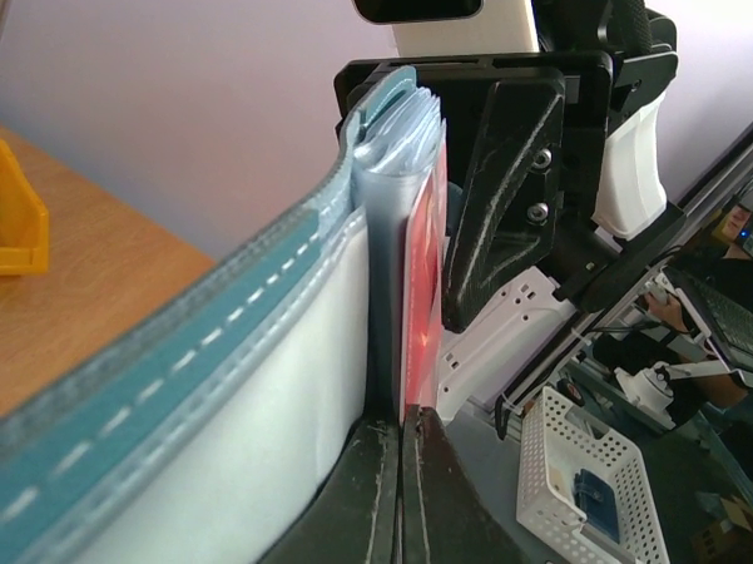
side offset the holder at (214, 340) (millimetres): left 20
